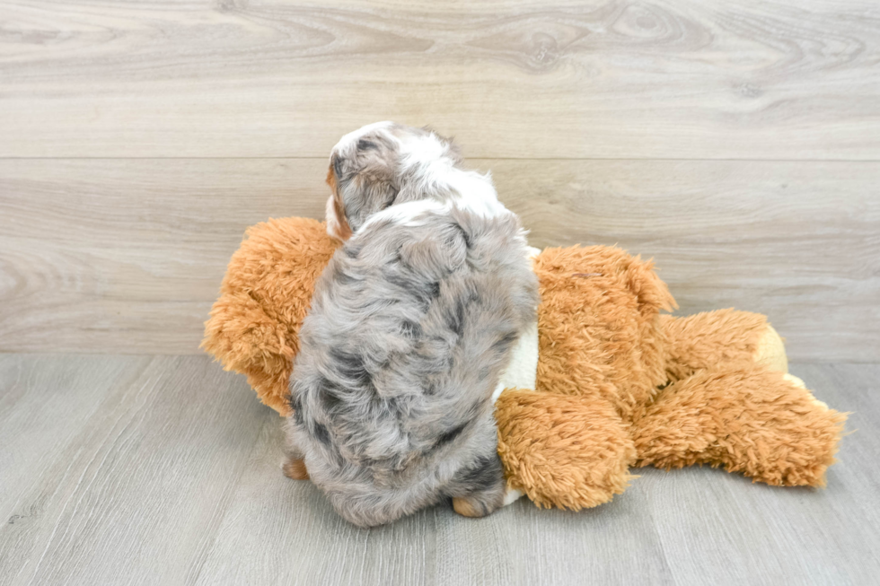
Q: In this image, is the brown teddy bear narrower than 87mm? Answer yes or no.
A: No.
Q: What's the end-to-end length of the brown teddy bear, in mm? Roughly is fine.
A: 410mm.
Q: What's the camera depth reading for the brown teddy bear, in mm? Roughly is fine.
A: 508mm.
